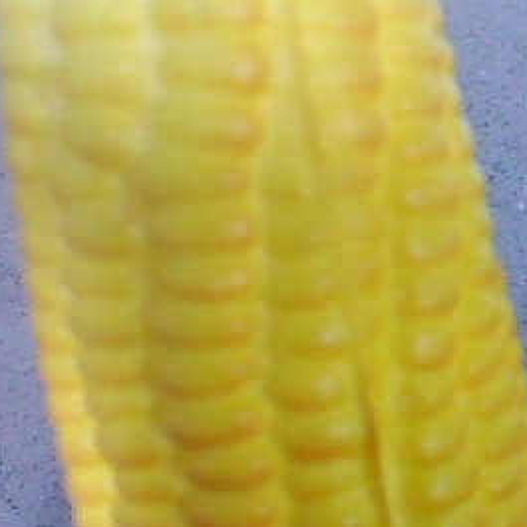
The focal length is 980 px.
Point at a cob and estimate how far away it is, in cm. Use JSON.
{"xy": [283, 356], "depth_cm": 8.3}
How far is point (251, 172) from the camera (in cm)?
8.0
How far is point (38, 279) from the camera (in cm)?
8.6
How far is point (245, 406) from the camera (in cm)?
8.4
